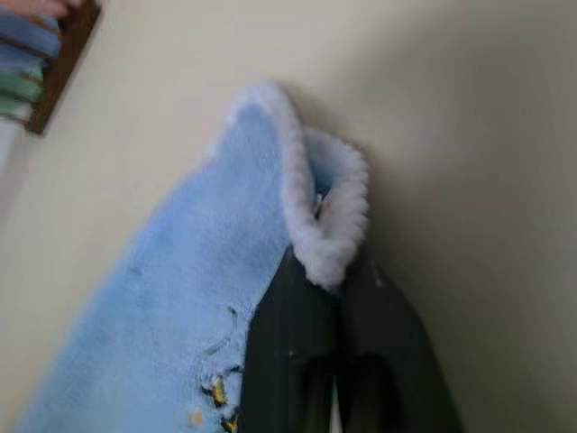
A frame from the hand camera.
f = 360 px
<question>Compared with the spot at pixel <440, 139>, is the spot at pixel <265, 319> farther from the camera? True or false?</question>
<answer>false</answer>
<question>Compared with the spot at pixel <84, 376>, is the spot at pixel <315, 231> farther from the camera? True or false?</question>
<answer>false</answer>
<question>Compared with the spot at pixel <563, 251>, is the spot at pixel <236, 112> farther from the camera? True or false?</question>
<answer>true</answer>
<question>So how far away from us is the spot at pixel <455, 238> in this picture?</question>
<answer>3.1 inches</answer>
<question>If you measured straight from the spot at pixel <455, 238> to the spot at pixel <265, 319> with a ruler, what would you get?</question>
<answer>1.8 inches</answer>
